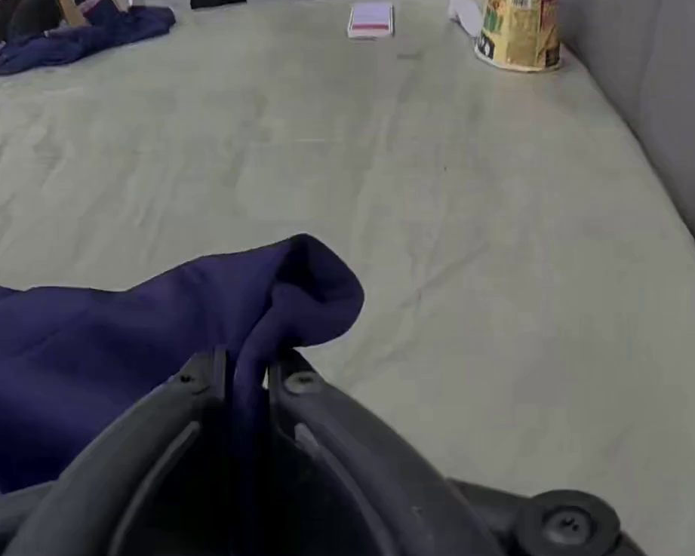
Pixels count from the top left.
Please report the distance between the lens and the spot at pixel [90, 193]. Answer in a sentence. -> In this image, the depth of the spot at pixel [90, 193] is roughly 406 mm.
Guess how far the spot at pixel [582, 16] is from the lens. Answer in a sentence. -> In this image, the depth of the spot at pixel [582, 16] is roughly 489 mm.
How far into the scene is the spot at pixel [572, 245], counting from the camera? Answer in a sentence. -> By my estimate, the spot at pixel [572, 245] is 354 mm from the camera.
